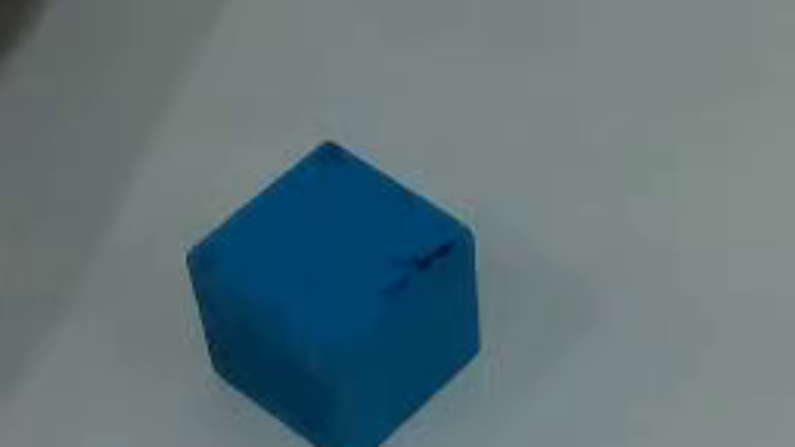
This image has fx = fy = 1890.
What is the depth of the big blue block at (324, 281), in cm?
47.2
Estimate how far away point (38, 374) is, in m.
0.490
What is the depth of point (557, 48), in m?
0.565
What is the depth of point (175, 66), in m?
0.564
